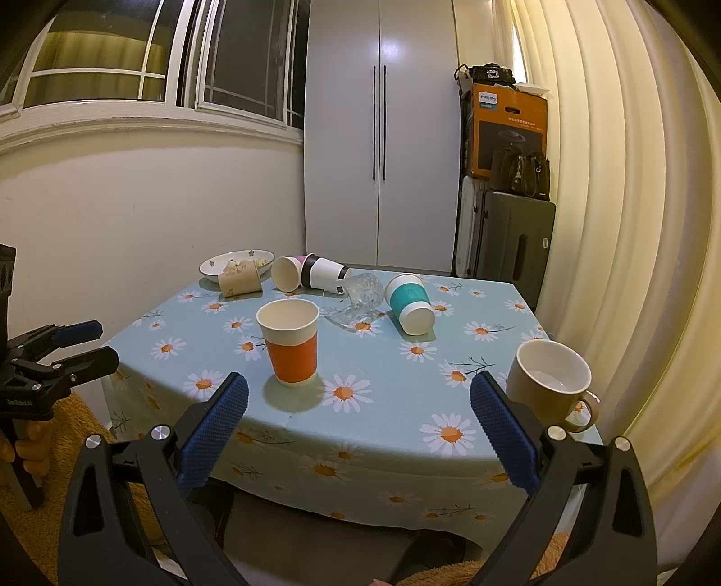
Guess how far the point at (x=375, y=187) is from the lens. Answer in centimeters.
165.8 centimeters.

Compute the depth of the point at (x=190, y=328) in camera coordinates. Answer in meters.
0.437 meters.

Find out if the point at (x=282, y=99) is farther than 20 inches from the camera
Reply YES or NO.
YES.

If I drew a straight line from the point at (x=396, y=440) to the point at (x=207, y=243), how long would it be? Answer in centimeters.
105.4 centimeters.

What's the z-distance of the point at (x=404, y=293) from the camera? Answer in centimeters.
44.0 centimeters.

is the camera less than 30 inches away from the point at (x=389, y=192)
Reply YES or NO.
NO.

